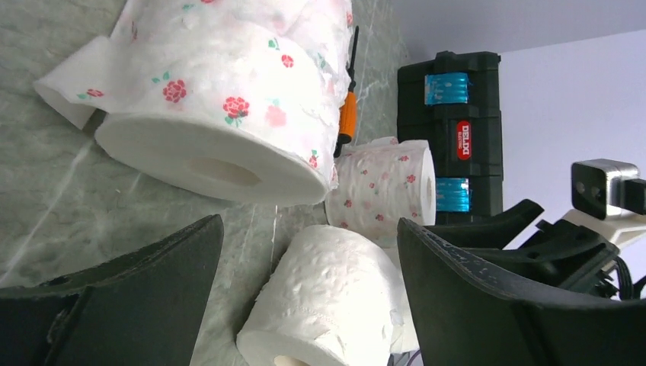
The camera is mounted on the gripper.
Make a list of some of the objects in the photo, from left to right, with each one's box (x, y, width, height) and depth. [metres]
1. white toilet paper roll: [35, 0, 306, 206]; 0.120 m
2. white toilet paper roll: [237, 226, 166, 140]; 0.230 m
3. white toilet paper roll: [325, 137, 111, 103]; 0.364 m
4. orange screwdriver: [334, 26, 25, 132]; 0.386 m
5. black toolbox: [397, 51, 107, 173]; 0.656 m

